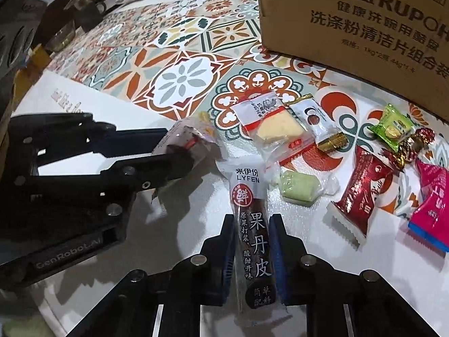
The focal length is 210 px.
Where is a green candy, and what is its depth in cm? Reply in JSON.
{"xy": [299, 188], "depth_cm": 13.9}
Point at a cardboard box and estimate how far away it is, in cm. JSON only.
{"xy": [370, 4], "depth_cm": 10.4}
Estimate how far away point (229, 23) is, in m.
0.255
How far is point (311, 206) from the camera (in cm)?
13.4
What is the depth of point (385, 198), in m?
0.129
